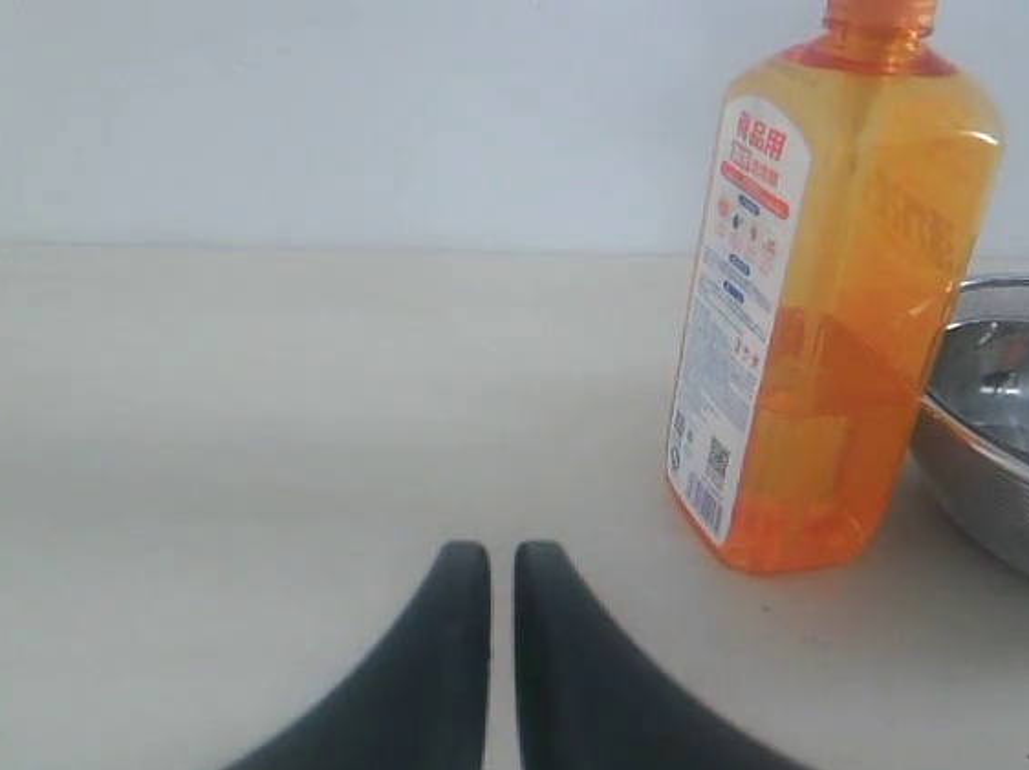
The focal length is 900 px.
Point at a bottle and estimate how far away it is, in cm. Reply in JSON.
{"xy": [859, 150], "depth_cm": 30.2}
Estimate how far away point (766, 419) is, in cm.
35.3
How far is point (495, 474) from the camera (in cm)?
44.2
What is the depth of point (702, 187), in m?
0.66
